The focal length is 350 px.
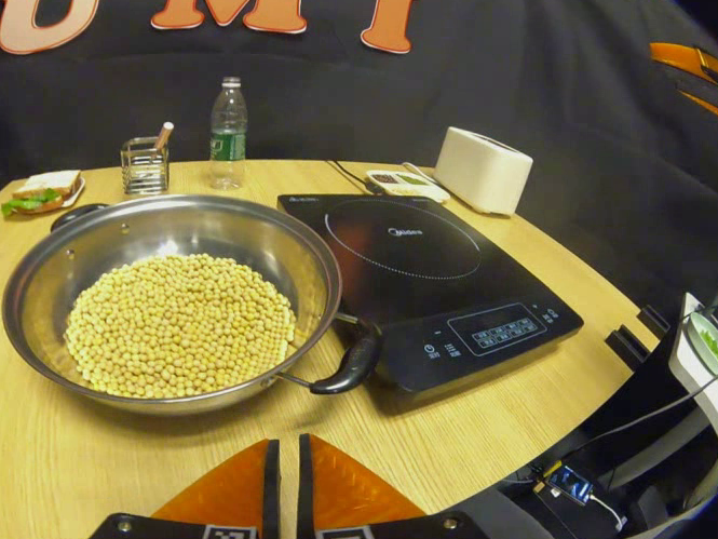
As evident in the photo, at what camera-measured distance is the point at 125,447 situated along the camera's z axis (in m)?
0.161

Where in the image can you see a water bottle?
[228,133]

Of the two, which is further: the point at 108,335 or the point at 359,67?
the point at 359,67

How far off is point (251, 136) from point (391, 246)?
0.581 m

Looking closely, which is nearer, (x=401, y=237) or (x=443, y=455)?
(x=443, y=455)

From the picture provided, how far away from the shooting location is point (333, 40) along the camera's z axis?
2.165ft

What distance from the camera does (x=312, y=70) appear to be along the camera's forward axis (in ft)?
2.296

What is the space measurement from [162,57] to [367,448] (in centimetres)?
86.6

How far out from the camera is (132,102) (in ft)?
1.891

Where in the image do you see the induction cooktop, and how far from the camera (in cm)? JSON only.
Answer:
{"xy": [427, 286], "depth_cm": 33.2}

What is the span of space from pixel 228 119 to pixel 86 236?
1.039 feet

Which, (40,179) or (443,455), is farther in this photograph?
(40,179)

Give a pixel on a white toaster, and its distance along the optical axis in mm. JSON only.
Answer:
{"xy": [485, 170], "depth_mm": 667}

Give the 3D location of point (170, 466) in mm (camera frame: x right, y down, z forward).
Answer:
(-113, 145, 163)

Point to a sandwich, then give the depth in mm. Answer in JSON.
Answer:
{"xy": [39, 192], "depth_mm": 360}

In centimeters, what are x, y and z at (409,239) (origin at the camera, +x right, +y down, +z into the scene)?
(6.2, -4.1, 40.9)

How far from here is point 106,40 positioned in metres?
0.441

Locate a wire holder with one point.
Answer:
(145, 164)

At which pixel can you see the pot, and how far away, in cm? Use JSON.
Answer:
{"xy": [172, 302], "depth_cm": 27.0}

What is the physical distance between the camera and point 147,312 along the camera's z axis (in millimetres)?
252

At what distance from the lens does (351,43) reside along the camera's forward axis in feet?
2.232

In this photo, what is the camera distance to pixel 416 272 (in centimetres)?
35.0

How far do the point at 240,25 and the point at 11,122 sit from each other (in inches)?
25.35
